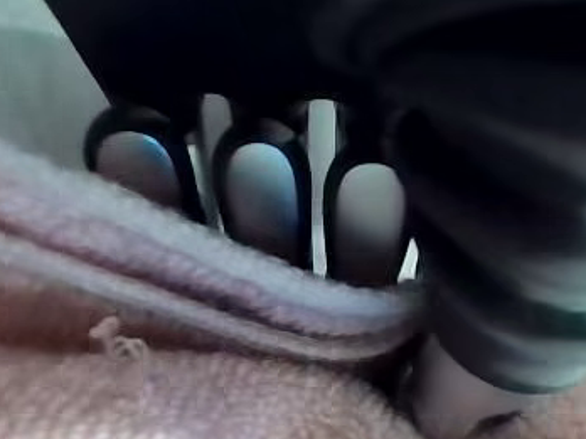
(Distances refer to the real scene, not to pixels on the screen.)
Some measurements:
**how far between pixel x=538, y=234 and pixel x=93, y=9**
About 8.8cm

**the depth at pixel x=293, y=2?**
About 7.9cm

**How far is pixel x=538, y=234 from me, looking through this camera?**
About 5.9cm

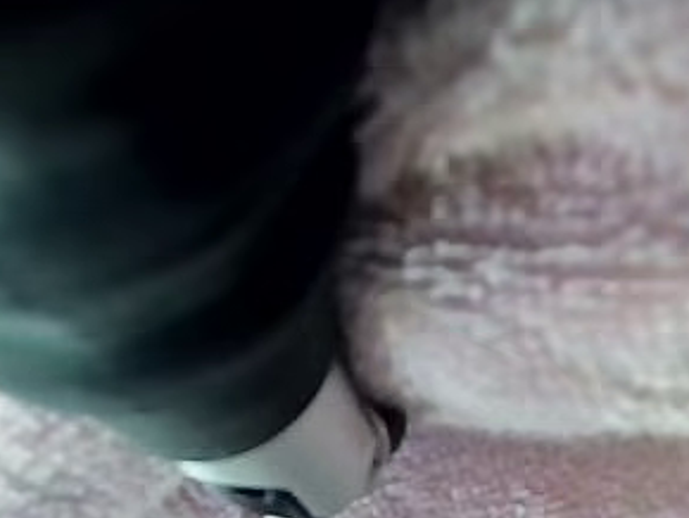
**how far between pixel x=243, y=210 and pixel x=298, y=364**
About 2.9cm

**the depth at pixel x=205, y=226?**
About 7.1cm

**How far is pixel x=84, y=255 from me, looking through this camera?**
About 6.9cm

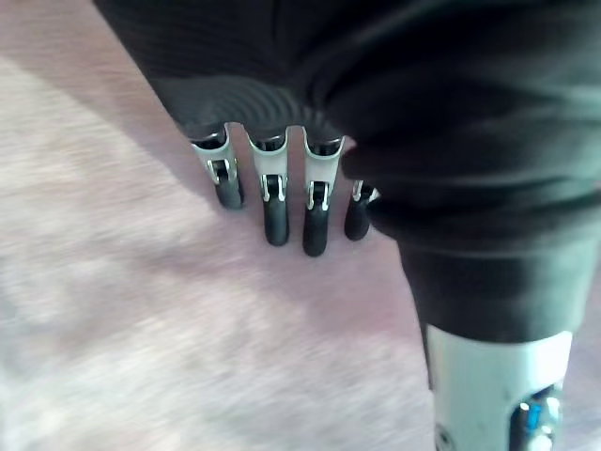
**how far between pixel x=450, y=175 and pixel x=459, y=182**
About 0.2cm

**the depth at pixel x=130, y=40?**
About 6.8cm

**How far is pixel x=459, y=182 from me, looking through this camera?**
About 4.9cm

